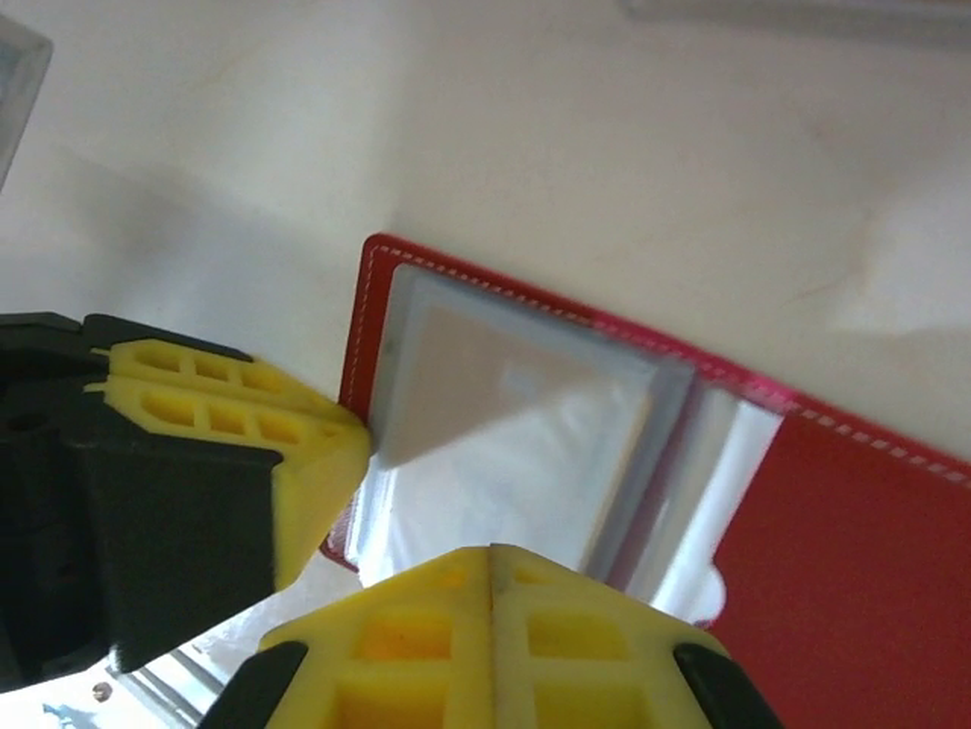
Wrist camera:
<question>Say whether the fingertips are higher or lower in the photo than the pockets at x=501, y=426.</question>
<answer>lower</answer>
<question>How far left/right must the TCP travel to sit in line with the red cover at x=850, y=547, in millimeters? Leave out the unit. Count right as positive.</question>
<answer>+68</answer>
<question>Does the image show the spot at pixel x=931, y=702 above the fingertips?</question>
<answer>no</answer>
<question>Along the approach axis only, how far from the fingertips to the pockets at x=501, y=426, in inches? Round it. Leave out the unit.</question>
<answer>2</answer>
